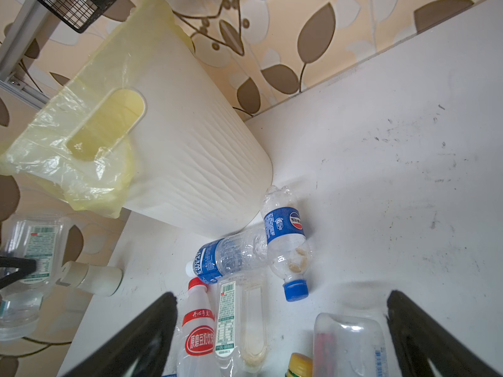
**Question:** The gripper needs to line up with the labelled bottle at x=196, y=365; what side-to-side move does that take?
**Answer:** left by 10.9 centimeters

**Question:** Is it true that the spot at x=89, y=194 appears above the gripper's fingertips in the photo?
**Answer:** yes

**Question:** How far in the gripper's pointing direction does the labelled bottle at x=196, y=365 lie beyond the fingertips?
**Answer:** 8.4 centimeters

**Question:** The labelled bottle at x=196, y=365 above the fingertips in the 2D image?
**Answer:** no

